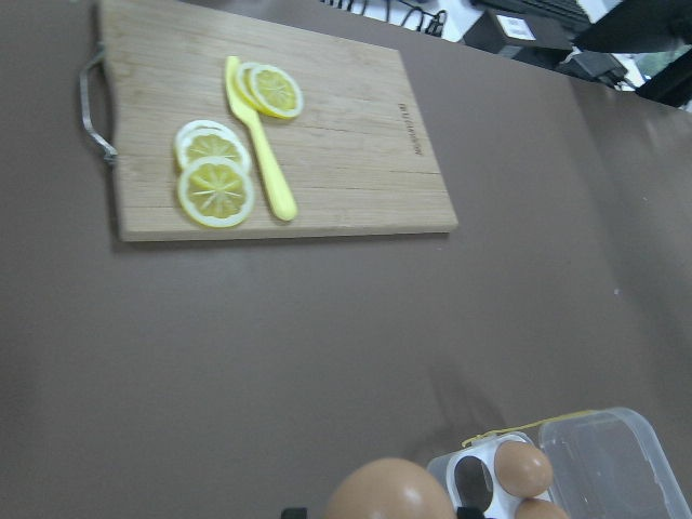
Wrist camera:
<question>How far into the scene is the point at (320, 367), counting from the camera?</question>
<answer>roughly 40 cm</answer>
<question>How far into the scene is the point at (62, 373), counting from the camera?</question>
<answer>roughly 31 cm</answer>
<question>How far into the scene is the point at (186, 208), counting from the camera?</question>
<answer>roughly 38 cm</answer>
